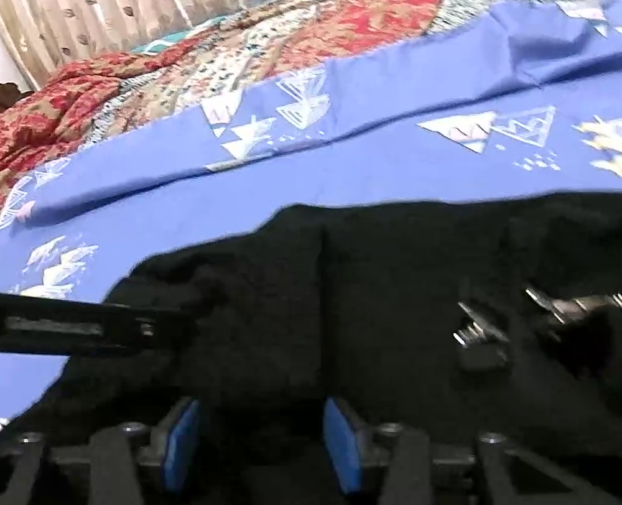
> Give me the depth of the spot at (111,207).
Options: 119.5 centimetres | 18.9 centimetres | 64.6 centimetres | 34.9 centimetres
64.6 centimetres
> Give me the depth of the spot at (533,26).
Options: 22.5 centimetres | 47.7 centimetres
47.7 centimetres
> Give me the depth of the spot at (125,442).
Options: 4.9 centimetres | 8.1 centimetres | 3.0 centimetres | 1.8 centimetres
8.1 centimetres
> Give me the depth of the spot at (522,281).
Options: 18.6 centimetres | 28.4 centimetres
18.6 centimetres
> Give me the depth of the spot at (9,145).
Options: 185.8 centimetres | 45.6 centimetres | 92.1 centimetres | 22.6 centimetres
92.1 centimetres
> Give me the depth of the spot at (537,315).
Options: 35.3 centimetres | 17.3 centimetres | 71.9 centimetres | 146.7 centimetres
17.3 centimetres
